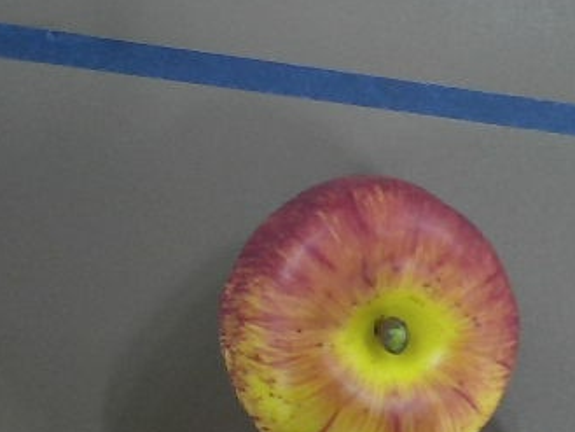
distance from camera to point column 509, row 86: 243 millimetres.
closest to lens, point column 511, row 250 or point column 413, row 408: Point column 413, row 408.
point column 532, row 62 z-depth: 244 millimetres.
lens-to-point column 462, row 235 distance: 189 millimetres.
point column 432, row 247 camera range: 186 millimetres.
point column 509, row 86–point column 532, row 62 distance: 11 millimetres.
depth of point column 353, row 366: 185 millimetres.
